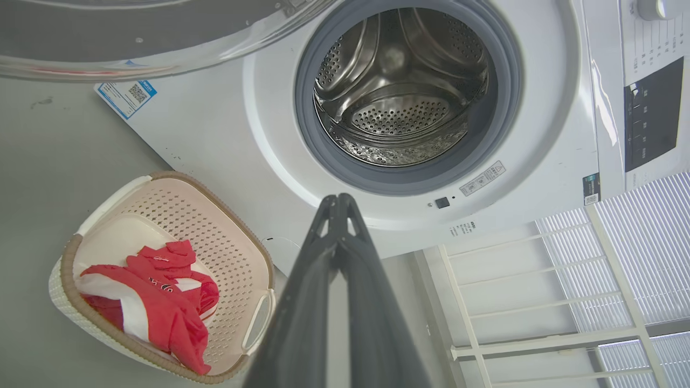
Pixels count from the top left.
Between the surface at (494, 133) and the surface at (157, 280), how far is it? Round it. Best guess: 57 cm.
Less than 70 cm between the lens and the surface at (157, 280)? yes
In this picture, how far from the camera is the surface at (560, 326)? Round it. Around 148 cm.
